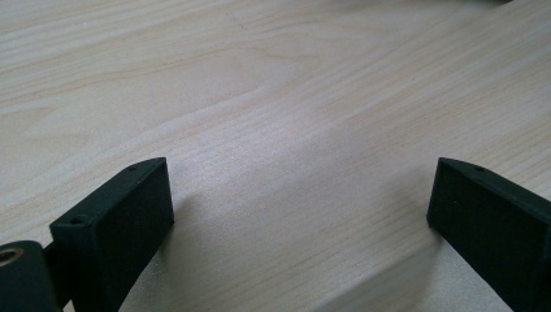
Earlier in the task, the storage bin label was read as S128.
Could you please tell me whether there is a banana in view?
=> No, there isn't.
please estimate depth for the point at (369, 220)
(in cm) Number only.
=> 11.4
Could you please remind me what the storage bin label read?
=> S128
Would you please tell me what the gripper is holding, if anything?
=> Nothing
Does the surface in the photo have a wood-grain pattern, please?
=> Yes, the surface shows a light wood-grain pattern.
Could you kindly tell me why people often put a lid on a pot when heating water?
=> A lid traps heat, so the water boils sooner.
